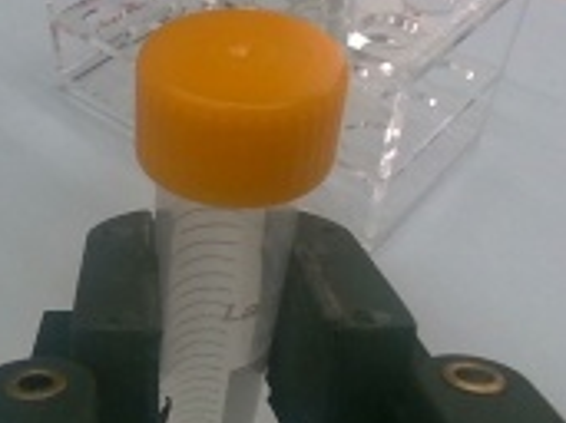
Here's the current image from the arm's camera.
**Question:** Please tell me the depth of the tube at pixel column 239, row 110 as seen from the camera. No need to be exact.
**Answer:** 6 centimetres.

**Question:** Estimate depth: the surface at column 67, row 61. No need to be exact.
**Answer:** 31 centimetres.

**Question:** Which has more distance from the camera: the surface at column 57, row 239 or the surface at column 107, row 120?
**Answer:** The surface at column 107, row 120.

